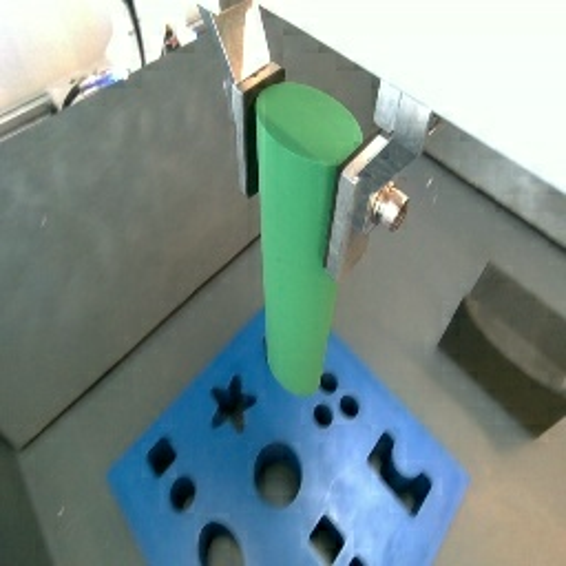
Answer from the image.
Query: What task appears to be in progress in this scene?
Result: The gripper appears to be inserting a peg into a matching hole in a board.
Query: Of the spot at pixel 76,45 and the spot at pixel 248,376, which one is farther from the camera?
Result: spot at pixel 76,45
Query: Could you estimate how far the spot at pixel 78,200 is from the camera, in millimetres? Digits only.
Result: 383
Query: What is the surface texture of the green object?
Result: Smooth and plain
Query: Depth estimate for the tall smooth light-green oval peg located at 295,257, please. Use millimetres. Digits only.
Result: 145
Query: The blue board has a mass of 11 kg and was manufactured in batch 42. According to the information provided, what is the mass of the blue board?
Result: The mass of the blue board is 11 kg.
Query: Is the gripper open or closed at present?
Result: Closed around an object
Query: If you measured straight from the spot at pixel 288,182 to the tall smooth light-green oval peg located at 295,257 with a ruler, what would you get, in millimetres? Digits only.
Result: 29
